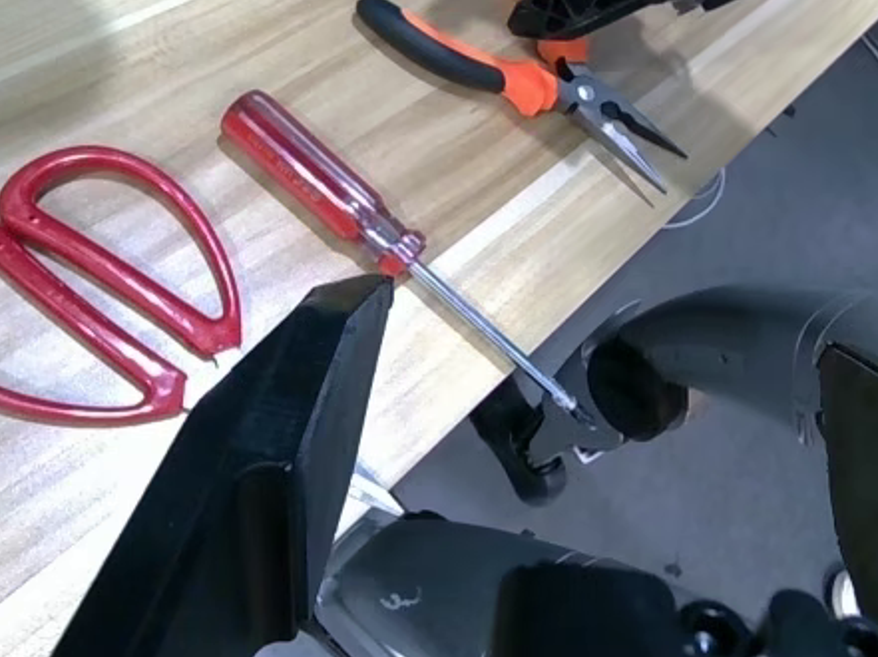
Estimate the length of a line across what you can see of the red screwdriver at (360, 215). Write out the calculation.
Physical size: about 17.1 cm
Edge pixels: (233, 103), (583, 410)
Size in the image = sqrt((583 - 233)^2 + (410 - 103)^2) = 466 px
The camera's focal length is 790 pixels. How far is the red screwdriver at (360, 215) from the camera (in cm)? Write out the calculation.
Depth = focal length * physical size / size in the image = 790 * 17.1 / 466 = 29.0 cm
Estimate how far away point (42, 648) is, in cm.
22.2
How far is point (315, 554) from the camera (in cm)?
9.0
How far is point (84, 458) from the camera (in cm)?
24.1
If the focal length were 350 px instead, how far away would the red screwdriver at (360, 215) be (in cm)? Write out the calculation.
Depth = focal length * physical size / size in the image = 350 * 17.1 / 466 = 12.8 cm
